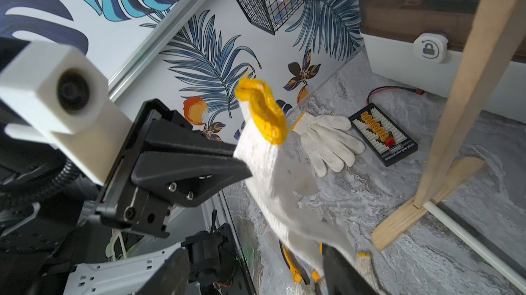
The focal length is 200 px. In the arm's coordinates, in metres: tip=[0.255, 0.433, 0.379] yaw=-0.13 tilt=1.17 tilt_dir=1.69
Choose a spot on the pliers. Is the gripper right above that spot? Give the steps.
Pliers: at (308, 287)
Where the gripper would land: (364, 294)
Gap right in the image ≈ -0.095 m
Gap up in the image ≈ 0.011 m
Image right, in the arm's axes = (cos(yaw), sin(yaw)) = (cos(-0.13), sin(-0.13)) = (0.992, -0.130)
Image up, in the arm's axes = (-sin(yaw), cos(yaw)) = (0.130, 0.992)
Move = gap right × image right + gap up × image up = -0.095 × (0.992, -0.130) + 0.011 × (0.130, 0.992) = (-0.093, 0.023) m
New position = tip + move = (0.255, 0.433) + (-0.093, 0.023) = (0.162, 0.456) m
Length of the move = √((-0.093)² + 0.023²) = 0.096 m
Lined up (within 0.02 m)? 0.096 ≥ 0.02, so no
